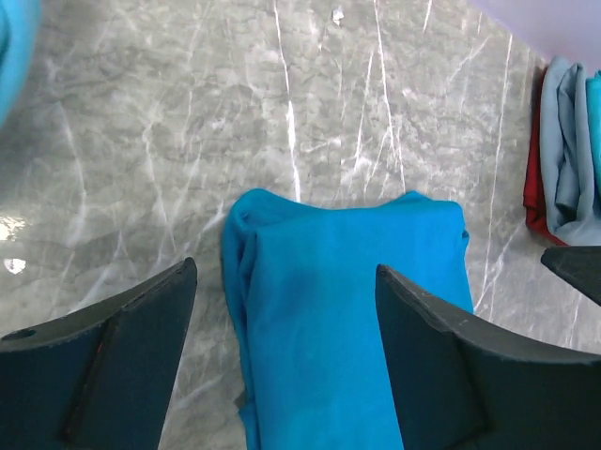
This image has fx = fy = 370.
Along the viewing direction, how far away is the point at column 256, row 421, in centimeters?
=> ~20.8 cm
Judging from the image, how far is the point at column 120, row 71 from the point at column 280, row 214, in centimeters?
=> ~11.1 cm
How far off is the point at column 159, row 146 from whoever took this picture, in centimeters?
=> ~19.0 cm
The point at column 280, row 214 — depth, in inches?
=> ~8.7 in
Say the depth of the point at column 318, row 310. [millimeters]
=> ~221 mm
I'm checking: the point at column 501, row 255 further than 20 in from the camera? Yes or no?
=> no
